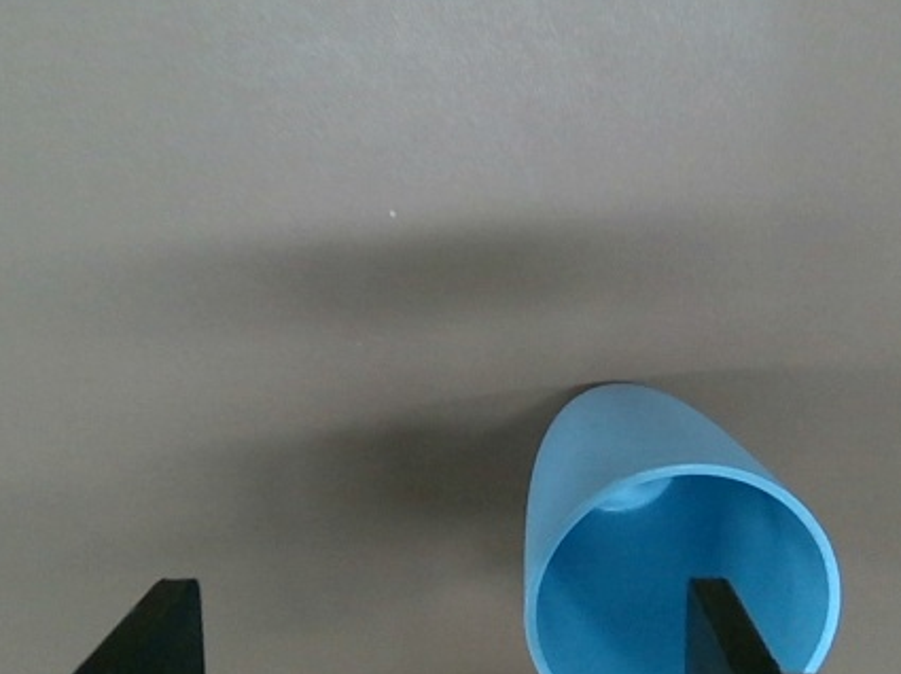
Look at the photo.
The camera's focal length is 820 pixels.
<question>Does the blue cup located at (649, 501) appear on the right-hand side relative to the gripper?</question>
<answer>yes</answer>
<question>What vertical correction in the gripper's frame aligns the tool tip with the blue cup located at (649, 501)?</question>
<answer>down: 2.9 cm</answer>
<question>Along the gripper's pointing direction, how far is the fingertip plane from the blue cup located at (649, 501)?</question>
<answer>approx. 13.6 cm</answer>
